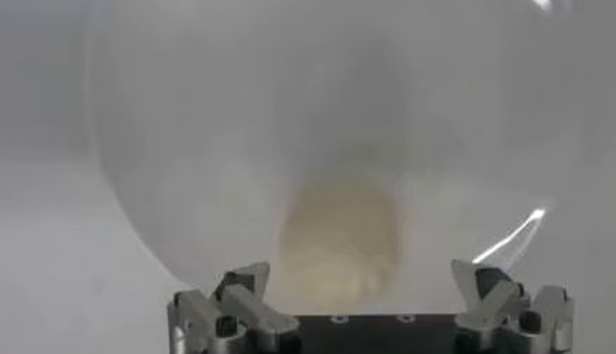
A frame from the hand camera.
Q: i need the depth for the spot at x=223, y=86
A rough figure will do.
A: 27 centimeters
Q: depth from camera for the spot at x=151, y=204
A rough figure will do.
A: 27 centimeters
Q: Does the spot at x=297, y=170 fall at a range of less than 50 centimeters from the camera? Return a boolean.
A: True
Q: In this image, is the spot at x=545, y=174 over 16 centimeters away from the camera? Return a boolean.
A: True
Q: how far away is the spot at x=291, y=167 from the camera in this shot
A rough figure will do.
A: 28 centimeters
